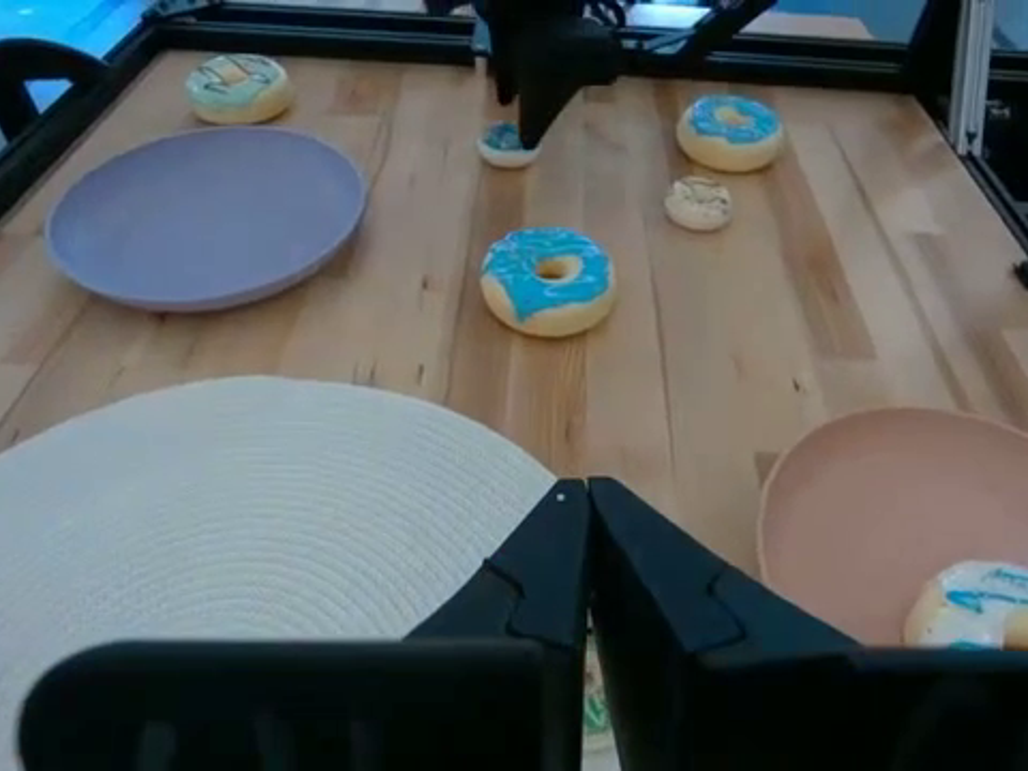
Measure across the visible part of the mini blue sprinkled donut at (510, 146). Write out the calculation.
Physical size ~ 4.1 cm
Edge pixels: (486, 130), (523, 166)
Size in pixels = sqrt((523 - 486)**2 + (166 - 130)**2) = 52 px
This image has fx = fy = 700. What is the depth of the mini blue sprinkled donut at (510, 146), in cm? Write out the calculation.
Depth = focal length * physical size / size in pixels = 700 * 4.1 / 52 = 55.2 cm
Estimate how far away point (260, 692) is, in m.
0.035
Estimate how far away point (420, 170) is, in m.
0.532
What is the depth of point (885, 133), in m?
0.611
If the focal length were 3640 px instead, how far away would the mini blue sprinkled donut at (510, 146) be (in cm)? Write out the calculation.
Depth = focal length * physical size / size in pixels = 3640 * 4.1 / 52 = 287.0 cm
